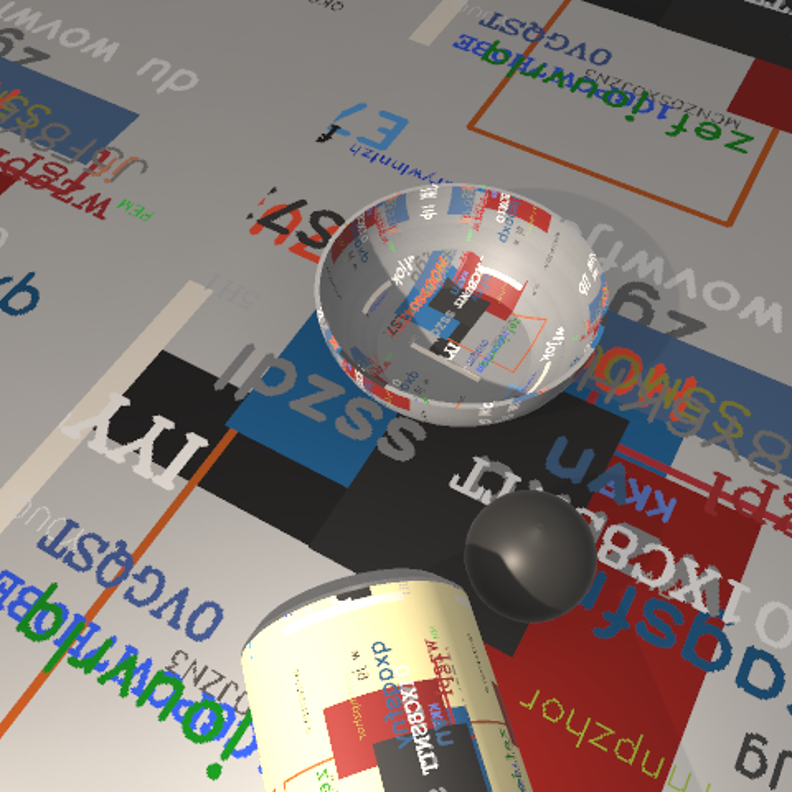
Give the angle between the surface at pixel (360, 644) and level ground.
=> 4°.
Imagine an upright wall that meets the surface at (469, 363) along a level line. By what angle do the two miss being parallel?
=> 90°.
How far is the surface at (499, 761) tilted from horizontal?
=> 46°.
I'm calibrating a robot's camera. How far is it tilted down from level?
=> 56°.
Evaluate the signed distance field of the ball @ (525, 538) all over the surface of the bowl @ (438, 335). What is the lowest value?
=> 21 millimeters.
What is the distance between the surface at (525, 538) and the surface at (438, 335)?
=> 90 millimeters.
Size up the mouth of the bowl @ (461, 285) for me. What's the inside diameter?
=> 81 millimeters.
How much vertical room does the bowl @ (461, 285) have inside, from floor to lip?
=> 28 millimeters.
